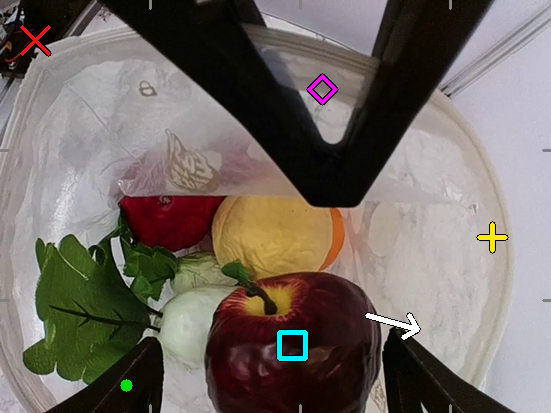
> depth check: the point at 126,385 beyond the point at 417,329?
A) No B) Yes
A
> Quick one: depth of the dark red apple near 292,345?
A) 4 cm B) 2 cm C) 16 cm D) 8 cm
D
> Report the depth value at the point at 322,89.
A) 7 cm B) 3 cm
A
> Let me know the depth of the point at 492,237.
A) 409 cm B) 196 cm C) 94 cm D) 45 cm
D
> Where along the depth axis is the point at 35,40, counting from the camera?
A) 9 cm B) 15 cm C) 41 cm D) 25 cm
D
